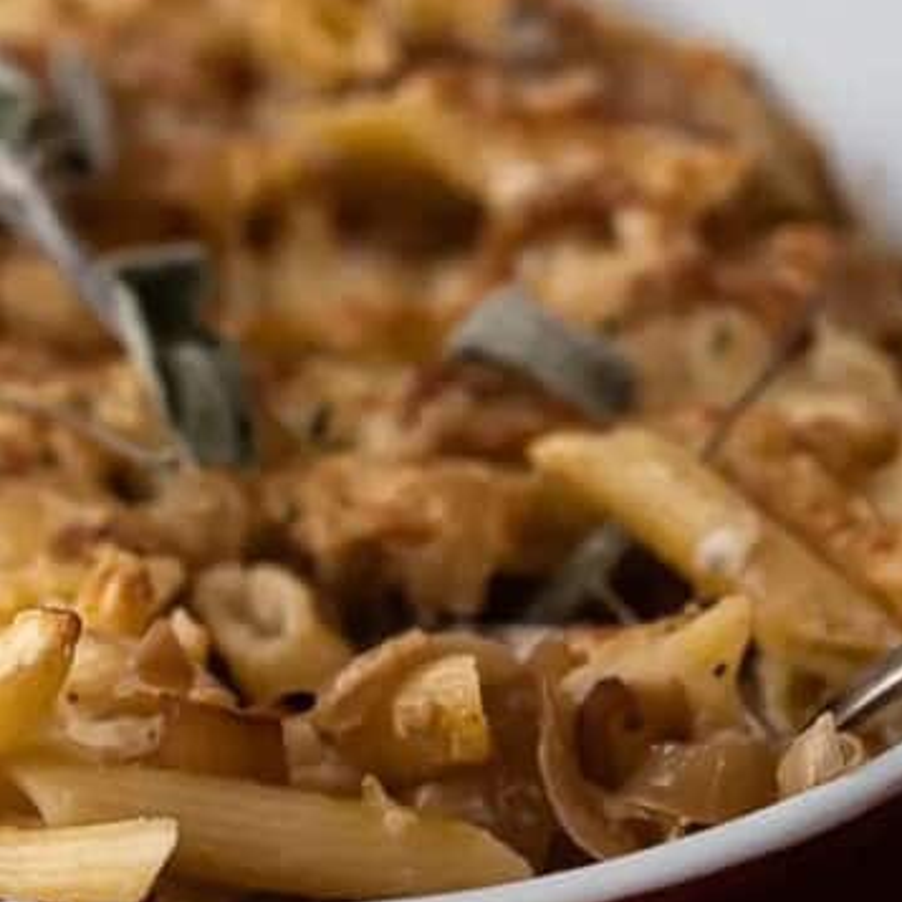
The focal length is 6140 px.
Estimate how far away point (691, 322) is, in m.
0.638
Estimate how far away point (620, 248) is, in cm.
65.2
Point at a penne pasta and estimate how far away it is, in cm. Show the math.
Position in the image: (279, 832)
Edge pixels: (16, 779), (524, 872)
Apparent size = sqrt((524 - 16)^2 + (872 - 779)^2) = 516 px
Real size: about 4.8 cm
Distance = focal length * real size / apparent size = 6140 * 4.8 / 516 = 57.1 cm
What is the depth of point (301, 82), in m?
0.689
